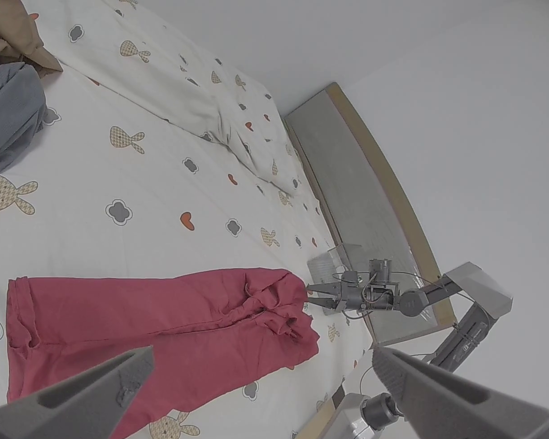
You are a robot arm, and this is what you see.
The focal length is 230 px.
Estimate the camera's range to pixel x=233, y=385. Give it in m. 0.339
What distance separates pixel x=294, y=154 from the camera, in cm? 133.2
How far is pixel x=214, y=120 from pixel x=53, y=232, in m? 0.521
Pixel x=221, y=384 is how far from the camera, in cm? 32.0
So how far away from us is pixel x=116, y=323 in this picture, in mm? 253
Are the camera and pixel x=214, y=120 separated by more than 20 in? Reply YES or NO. YES.
